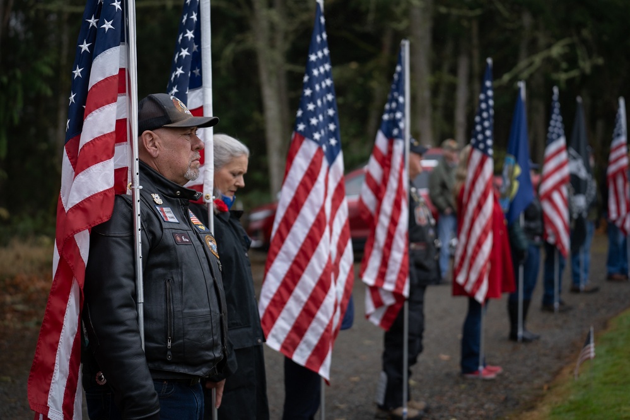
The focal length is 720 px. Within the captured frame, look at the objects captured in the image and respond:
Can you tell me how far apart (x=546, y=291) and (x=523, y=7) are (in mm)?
13253

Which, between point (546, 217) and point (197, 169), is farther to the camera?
point (546, 217)

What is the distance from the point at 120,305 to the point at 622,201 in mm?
11444

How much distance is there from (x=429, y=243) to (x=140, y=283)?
3784 mm

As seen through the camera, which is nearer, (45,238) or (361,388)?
(361,388)

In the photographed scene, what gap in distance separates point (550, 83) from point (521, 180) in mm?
16049

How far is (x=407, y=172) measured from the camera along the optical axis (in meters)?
6.08

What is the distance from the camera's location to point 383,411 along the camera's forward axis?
19.7 ft

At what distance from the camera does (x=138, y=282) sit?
9.21 ft

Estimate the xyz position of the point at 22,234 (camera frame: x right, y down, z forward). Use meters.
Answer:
(-6.46, 0.54, 15.83)

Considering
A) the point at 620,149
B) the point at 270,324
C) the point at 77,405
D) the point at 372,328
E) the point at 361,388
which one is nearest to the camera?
the point at 77,405

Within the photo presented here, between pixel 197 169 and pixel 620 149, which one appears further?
pixel 620 149

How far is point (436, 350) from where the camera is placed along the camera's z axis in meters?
8.27

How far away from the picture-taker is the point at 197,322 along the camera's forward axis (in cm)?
295

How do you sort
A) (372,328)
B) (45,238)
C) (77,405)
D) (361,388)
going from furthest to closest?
(45,238) → (372,328) → (361,388) → (77,405)

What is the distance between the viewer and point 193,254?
3.03 metres

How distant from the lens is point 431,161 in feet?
49.4

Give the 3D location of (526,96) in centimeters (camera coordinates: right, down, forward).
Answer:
(694, -373, 2345)

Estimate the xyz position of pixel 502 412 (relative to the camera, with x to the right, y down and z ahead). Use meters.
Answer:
(1.57, 1.69, 6.00)

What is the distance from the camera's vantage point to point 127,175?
3.11 meters

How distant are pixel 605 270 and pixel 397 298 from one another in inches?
367

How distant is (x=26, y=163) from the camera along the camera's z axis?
1934 cm

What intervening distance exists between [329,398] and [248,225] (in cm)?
830
